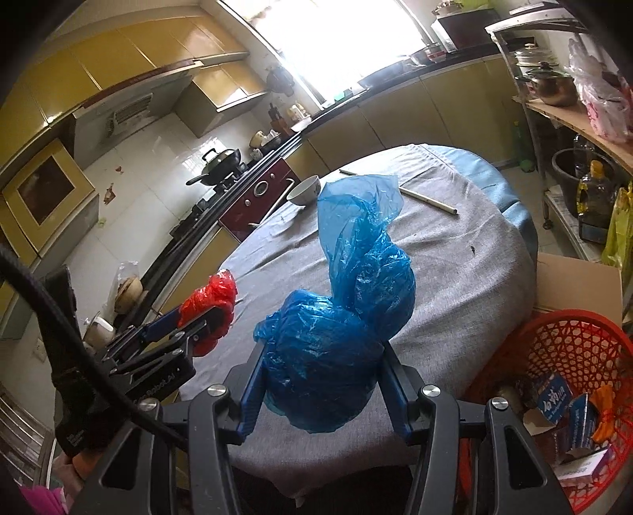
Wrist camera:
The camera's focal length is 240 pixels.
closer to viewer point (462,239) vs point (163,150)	point (462,239)
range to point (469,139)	104.9 cm
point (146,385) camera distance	10.5 cm
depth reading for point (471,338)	18.5 cm
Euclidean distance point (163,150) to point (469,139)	188.3 cm
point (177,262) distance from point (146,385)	73.0 cm
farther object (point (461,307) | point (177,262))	point (177,262)
